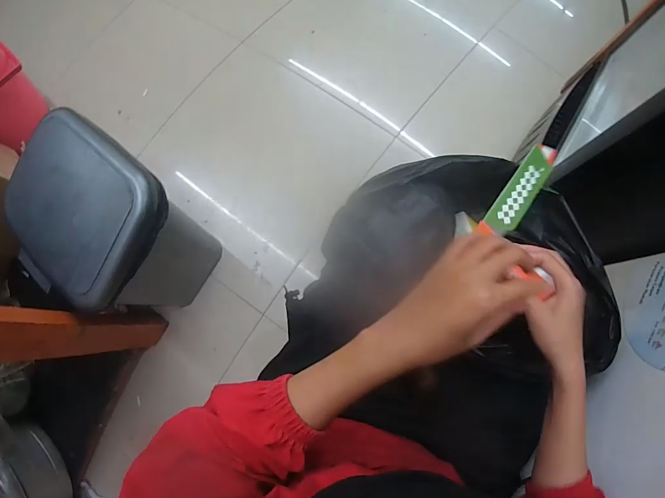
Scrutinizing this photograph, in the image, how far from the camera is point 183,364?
0.949m

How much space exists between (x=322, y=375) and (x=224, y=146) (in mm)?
902

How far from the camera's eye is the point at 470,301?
271mm

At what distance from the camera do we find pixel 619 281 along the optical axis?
0.586m

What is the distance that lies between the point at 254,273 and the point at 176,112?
1.814 feet

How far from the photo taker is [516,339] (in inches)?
17.29

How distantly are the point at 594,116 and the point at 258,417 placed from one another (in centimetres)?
76.3

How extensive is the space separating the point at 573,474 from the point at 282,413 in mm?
284

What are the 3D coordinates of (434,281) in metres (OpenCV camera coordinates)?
(0.077, 0.024, 0.297)

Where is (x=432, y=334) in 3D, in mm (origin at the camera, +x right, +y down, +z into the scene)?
(72, 62, 279)

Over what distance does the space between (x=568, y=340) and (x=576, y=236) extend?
0.875 ft

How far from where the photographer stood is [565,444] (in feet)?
0.979

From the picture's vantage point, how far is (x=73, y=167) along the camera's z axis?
0.549 metres

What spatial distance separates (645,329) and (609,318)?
2.45 inches

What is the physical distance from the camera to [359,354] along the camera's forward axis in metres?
0.300

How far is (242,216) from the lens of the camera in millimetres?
1042

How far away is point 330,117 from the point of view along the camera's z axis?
1.056 m

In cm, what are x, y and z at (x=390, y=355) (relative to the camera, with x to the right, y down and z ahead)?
(4.2, 8.0, 29.0)
